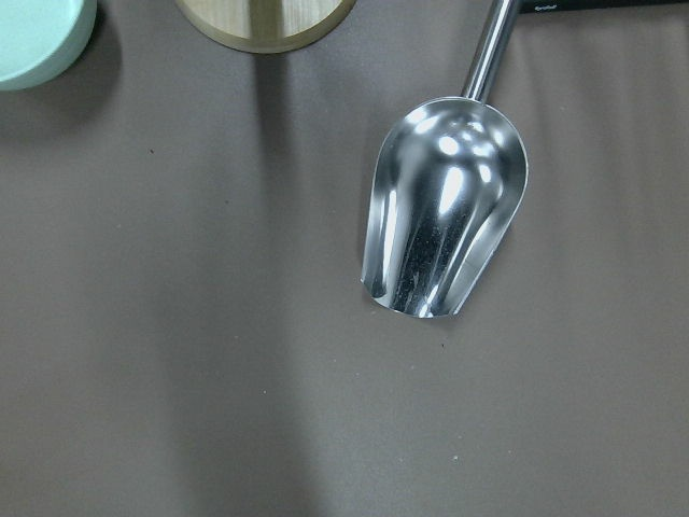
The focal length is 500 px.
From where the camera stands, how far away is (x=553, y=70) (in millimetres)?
362

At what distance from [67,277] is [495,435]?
32.3 centimetres

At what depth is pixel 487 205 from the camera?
32.2 cm

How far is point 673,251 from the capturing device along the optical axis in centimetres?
35.8

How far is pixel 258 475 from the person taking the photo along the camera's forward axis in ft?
1.144

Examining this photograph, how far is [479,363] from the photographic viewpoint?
353mm

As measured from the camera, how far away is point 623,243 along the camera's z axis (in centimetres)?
35.8

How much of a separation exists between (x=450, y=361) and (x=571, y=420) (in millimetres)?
95

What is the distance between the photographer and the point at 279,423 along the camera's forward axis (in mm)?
350

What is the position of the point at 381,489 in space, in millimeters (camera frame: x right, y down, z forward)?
(25, 163, 349)

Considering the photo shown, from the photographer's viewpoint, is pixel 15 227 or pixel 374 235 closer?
pixel 374 235

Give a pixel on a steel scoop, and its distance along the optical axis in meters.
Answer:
[448, 209], 0.325 meters

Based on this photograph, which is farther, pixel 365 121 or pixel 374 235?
pixel 365 121

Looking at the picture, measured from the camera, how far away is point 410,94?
361mm

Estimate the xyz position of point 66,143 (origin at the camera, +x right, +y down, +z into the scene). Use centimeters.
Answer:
(-20.1, -8.1, 35.7)

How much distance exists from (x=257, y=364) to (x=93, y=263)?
0.137 meters

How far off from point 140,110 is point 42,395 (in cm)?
21.4
